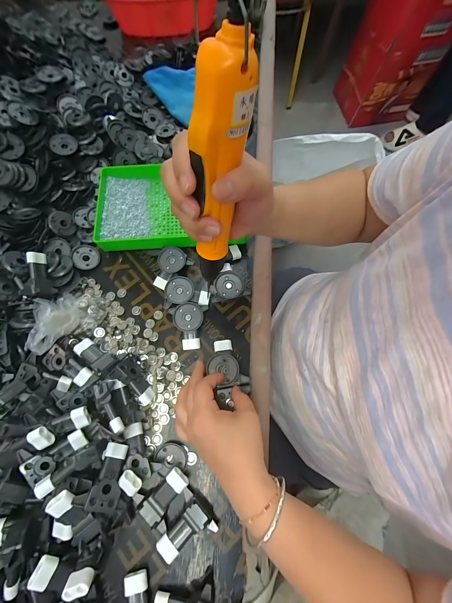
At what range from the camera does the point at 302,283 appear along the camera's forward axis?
20.02 inches

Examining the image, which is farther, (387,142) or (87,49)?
(387,142)

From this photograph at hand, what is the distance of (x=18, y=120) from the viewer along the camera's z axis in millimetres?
398

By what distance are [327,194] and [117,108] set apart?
44.4cm

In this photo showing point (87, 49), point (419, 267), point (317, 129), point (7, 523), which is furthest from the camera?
point (317, 129)

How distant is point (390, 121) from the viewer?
72.74 inches

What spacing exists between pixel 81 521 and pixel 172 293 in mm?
285

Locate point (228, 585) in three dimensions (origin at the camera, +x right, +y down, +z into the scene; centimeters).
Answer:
(0.2, 33.6, 28.4)

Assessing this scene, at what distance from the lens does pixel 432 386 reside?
199 millimetres

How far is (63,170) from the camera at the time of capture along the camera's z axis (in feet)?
1.394

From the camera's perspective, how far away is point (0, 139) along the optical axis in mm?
390

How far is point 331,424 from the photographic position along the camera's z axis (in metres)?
0.312

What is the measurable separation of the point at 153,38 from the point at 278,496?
90.8 centimetres

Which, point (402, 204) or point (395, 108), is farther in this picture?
point (395, 108)

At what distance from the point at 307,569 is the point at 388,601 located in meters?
0.066

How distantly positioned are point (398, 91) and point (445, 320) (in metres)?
2.135

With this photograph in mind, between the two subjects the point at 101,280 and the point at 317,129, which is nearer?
the point at 101,280

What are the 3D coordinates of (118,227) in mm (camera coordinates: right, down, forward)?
(-178, -119, 402)

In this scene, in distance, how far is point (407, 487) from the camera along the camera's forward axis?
0.211 m

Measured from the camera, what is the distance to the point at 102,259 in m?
0.415

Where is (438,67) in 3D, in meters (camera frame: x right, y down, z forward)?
(1.175, -1.295, 1.478)

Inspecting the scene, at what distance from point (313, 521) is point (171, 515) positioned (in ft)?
0.573

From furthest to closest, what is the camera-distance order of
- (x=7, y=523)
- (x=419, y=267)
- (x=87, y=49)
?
(x=87, y=49)
(x=7, y=523)
(x=419, y=267)
